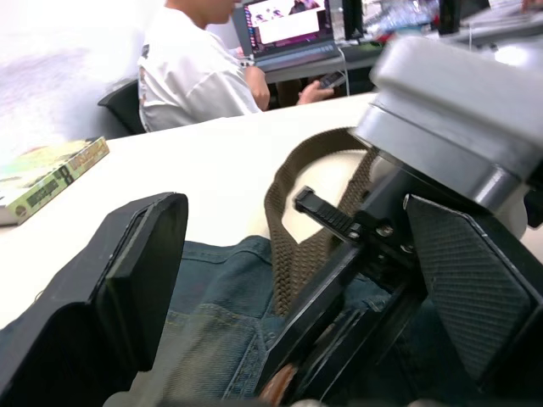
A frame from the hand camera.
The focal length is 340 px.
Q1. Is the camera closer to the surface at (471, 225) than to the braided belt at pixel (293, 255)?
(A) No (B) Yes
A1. B

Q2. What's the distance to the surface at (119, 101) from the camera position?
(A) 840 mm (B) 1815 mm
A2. A

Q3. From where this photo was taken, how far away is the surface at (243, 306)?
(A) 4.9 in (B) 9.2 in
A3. B

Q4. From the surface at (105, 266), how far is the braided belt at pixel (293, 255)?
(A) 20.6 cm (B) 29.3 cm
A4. A

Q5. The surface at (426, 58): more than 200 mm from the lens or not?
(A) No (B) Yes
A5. A

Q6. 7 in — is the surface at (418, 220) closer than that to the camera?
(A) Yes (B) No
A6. A

